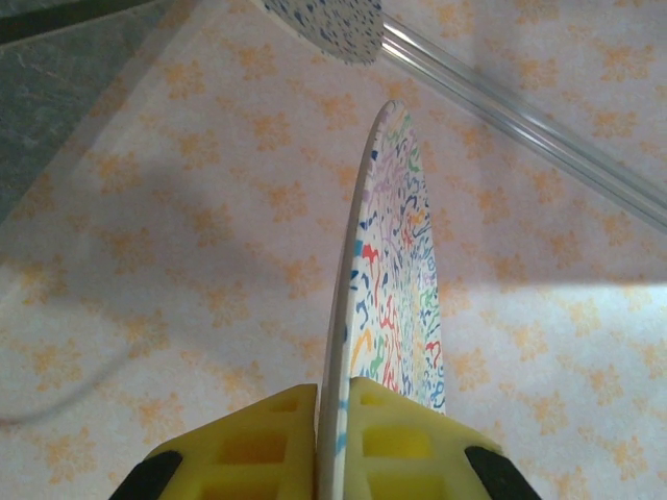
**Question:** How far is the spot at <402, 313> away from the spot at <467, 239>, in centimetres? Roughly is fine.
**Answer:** 40 centimetres.

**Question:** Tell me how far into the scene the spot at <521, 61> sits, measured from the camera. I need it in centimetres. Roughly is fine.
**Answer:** 50 centimetres.

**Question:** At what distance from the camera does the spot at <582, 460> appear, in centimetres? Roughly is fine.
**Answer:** 53 centimetres.

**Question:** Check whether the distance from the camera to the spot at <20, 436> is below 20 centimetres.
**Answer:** No.

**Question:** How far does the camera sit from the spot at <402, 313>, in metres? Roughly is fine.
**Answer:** 0.18 metres.

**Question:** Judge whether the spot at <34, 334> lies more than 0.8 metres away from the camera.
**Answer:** No.

